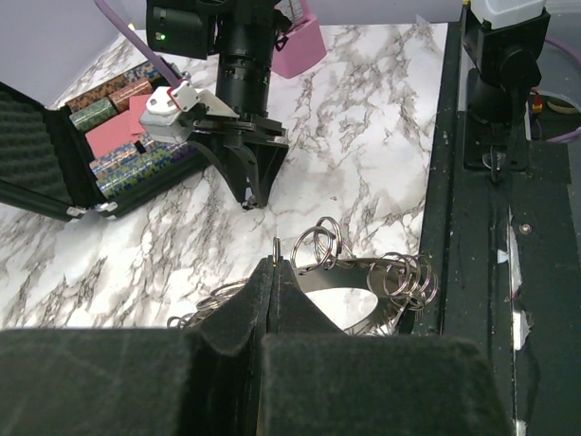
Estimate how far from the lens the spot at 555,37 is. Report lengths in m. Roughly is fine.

Roughly 0.57m

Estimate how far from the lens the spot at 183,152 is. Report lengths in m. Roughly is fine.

Roughly 0.51m

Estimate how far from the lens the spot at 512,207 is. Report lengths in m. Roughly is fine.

Roughly 0.41m

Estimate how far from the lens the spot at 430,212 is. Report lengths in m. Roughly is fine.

Roughly 0.43m

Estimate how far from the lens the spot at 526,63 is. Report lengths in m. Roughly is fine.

Roughly 0.38m

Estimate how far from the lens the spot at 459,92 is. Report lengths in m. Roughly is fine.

Roughly 0.54m

